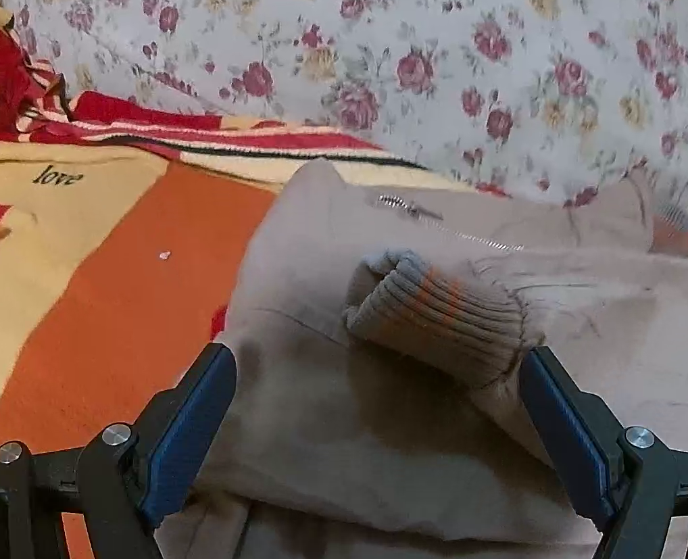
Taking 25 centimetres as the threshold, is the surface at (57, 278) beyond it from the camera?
No.

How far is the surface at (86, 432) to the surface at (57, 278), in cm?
Just about 8.2 centimetres.

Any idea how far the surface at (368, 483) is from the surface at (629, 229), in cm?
Roughly 24.2 centimetres in a straight line.

